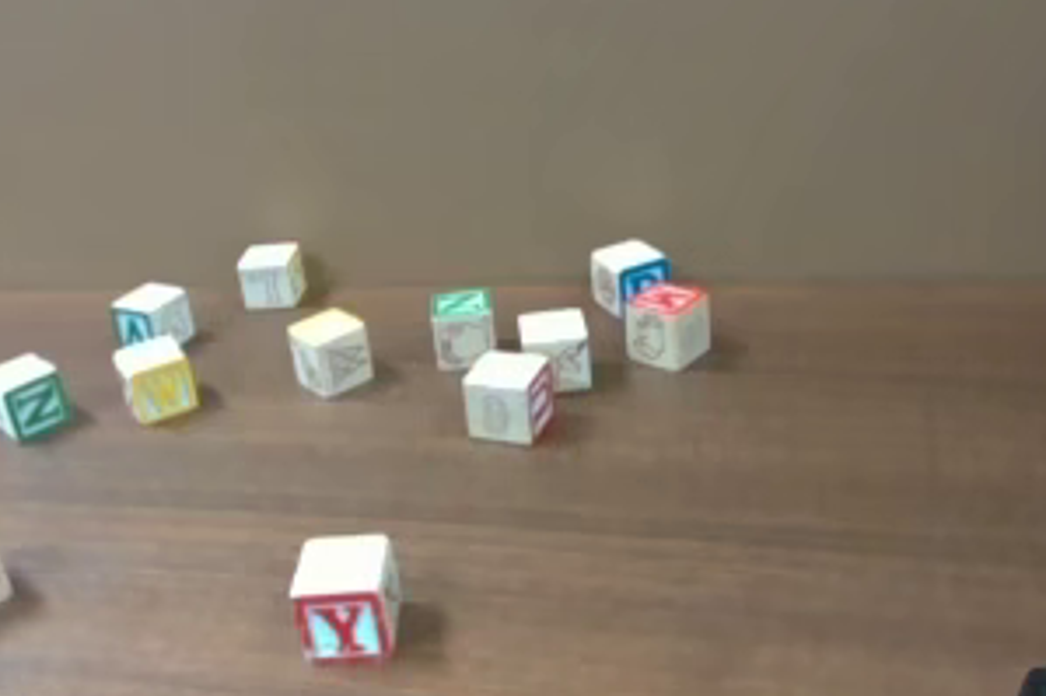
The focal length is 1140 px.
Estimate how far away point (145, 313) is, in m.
0.62
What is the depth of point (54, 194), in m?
0.72
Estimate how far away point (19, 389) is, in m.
0.55
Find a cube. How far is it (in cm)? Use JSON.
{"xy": [348, 571], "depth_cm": 38.2}
